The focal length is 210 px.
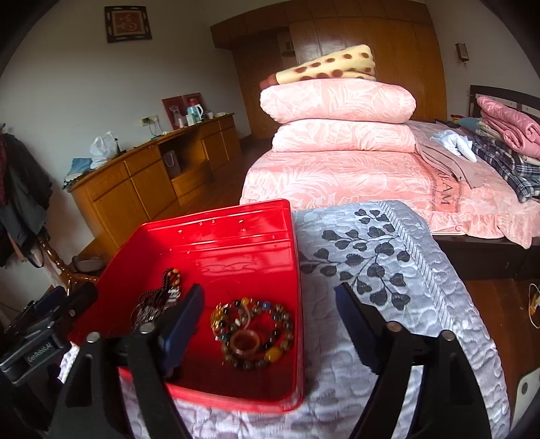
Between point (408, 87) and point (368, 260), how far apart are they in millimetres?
3386

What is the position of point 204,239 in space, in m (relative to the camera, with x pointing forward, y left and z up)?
(0.309, 0.101, -0.014)

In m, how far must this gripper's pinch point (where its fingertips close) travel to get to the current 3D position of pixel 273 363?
0.087

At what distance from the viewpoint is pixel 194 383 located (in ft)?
0.488

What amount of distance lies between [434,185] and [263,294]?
2.144 ft

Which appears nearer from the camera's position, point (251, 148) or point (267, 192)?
point (267, 192)

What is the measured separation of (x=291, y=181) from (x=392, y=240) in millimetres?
485

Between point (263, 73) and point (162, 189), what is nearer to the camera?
point (162, 189)

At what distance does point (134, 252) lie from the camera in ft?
0.889

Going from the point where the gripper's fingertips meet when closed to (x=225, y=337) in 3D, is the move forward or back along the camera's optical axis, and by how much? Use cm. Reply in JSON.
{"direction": "forward", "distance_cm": 5.0}

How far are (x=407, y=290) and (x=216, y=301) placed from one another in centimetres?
22.4

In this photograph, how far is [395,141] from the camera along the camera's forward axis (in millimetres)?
670

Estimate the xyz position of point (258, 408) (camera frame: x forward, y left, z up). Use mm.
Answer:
(84, 6, -99)

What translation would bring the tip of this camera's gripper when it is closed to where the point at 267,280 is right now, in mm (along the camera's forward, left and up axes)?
(119, 5, -25)

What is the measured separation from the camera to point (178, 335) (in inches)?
2.95

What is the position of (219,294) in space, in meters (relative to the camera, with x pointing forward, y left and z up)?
(0.243, 0.063, -0.079)

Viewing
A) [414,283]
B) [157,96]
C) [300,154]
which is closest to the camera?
[414,283]

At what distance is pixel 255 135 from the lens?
3881 mm

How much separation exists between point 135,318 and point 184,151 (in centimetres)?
225.1

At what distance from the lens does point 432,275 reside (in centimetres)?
19.0

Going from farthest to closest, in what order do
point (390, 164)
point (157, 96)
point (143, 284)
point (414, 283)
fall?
point (157, 96) → point (390, 164) → point (143, 284) → point (414, 283)

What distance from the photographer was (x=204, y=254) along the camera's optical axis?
12.29 inches

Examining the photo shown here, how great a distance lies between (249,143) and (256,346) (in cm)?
394.2

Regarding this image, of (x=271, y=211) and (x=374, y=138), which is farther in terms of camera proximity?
(x=374, y=138)

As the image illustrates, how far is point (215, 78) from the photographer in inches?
106.39

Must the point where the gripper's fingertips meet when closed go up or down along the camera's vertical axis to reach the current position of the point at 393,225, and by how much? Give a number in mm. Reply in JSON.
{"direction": "up", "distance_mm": 43}

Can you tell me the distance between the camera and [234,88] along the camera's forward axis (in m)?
3.211
